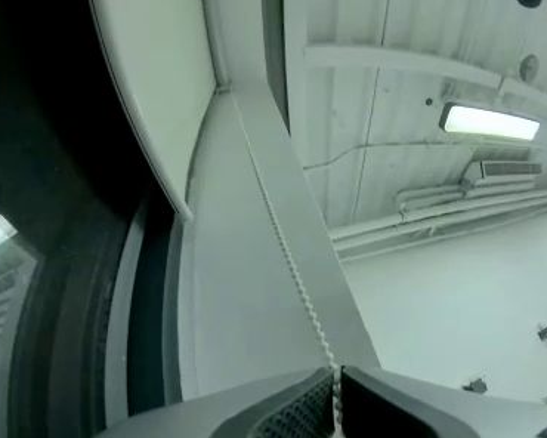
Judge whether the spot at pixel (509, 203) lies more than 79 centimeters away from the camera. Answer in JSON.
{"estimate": true}

